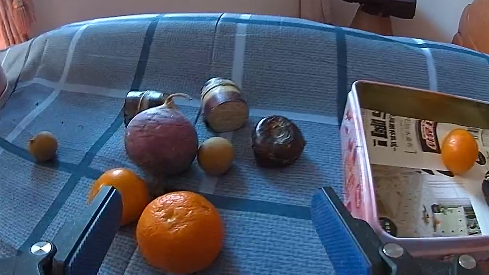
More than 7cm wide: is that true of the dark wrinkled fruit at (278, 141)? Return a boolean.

False

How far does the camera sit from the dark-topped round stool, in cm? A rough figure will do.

149

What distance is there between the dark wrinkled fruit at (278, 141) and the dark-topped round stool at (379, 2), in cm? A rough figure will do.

178

